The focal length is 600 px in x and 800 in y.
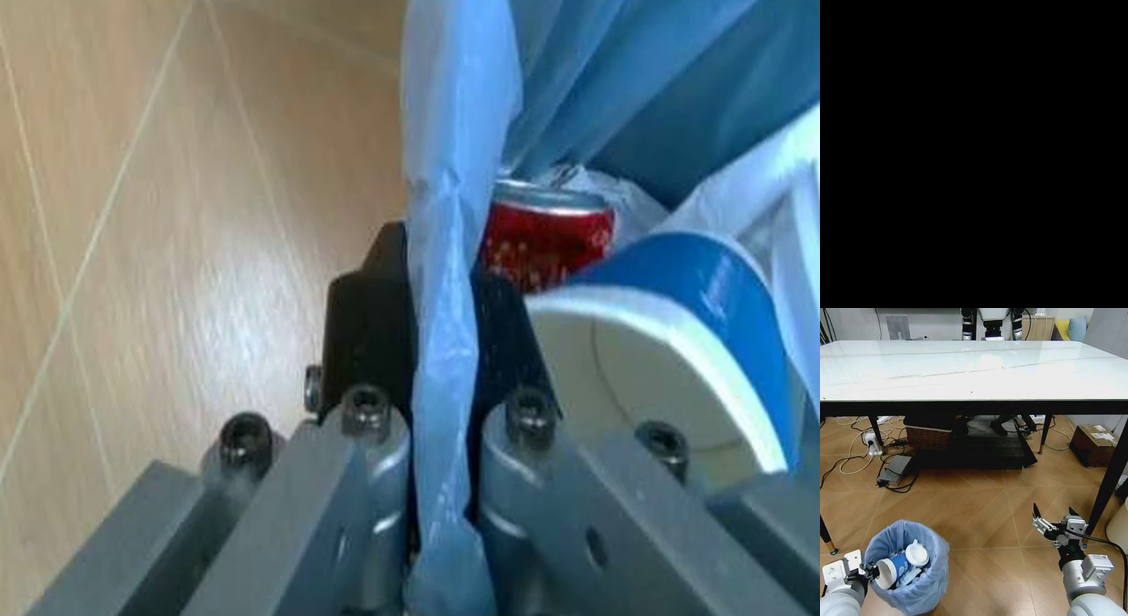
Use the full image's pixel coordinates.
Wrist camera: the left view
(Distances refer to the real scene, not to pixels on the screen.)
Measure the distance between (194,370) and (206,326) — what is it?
2.1cm

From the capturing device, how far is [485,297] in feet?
0.38

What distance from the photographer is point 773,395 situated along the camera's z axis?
0.14 meters

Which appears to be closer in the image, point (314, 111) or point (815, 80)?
point (815, 80)

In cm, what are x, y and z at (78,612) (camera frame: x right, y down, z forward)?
(-3.7, 2.6, 6.6)

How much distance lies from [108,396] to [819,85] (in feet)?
1.21

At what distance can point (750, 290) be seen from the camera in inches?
6.22

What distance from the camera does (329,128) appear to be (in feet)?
1.31

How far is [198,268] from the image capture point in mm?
378

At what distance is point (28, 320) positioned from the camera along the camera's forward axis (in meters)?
0.36

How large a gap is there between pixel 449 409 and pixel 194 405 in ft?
1.00

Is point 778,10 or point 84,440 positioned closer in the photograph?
point 778,10

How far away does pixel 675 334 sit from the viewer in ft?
0.36

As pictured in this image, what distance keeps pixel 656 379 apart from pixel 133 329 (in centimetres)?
33.6

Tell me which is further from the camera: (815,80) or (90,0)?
(90,0)

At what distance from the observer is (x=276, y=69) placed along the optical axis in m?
0.40

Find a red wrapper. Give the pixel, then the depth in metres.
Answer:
[544,235], 0.210 metres

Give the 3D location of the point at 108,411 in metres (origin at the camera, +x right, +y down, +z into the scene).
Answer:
(-0.186, 0.048, 0.361)
